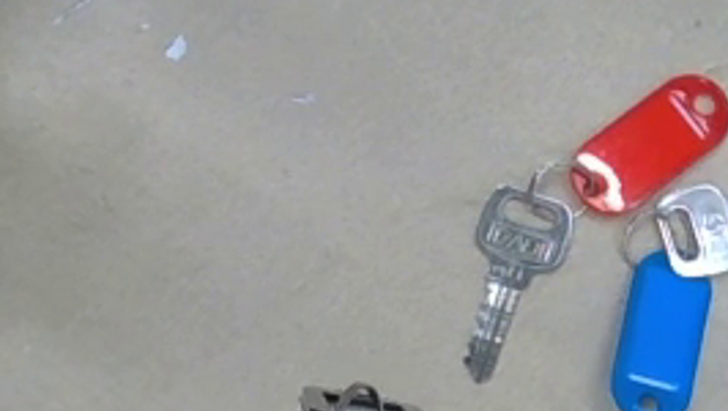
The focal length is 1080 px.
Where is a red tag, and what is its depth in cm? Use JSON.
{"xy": [682, 119], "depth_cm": 28.9}
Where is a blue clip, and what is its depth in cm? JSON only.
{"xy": [658, 357], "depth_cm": 28.3}
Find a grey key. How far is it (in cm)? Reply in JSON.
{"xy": [524, 228], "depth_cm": 29.0}
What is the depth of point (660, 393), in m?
0.28
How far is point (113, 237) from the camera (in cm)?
29.4
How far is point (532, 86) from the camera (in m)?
0.29
